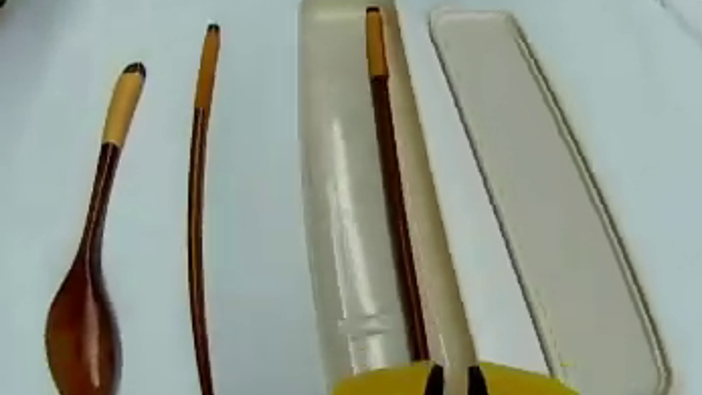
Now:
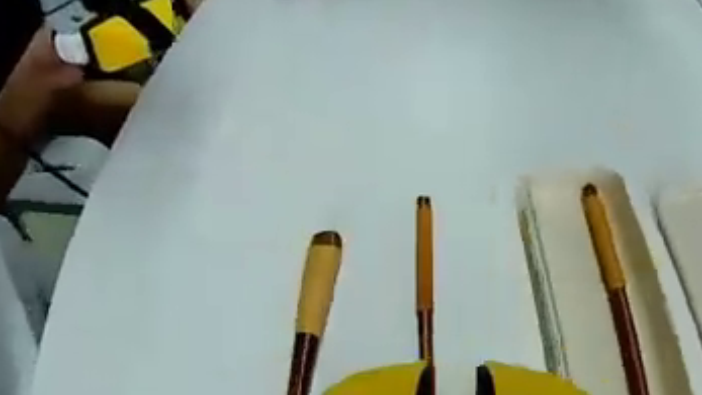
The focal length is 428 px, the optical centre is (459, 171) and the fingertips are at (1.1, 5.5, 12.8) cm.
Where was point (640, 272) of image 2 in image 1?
[401, 70]
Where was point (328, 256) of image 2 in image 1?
[133, 81]
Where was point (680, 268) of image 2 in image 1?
[450, 74]
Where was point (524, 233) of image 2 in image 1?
[300, 46]
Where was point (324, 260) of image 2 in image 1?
[129, 84]
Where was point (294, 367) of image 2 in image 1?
[99, 171]
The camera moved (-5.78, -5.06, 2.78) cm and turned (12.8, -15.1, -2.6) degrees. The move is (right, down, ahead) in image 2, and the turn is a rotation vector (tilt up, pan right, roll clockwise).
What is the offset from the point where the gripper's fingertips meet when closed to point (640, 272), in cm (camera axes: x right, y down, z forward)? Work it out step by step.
Same point in image 1: (401, 70)
Lens distortion: too large to triangulate
Depth by eye ≈ 18.4 cm
Right of the camera ≈ 8.5 cm
Down from the camera ≈ 4.7 cm
From the fingertips = (right, down, depth) - fingertips = (8.5, 4.7, 18.4) - (1.1, 5.5, 12.8) = (7.4, -0.8, 5.6) cm
Would closing now pinch that exact spot? no
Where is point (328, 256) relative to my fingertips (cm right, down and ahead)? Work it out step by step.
Same point in image 1: (133, 81)
Lens distortion: too large to triangulate
Depth by eye ≈ 19.2 cm
Right of the camera ≈ -6.1 cm
Down from the camera ≈ 4.0 cm
From the fingertips = (right, down, depth) - fingertips = (-6.1, 4.0, 19.2) - (1.1, 5.5, 12.8) = (-7.2, -1.5, 6.4) cm
Would closing now pinch that exact spot? no
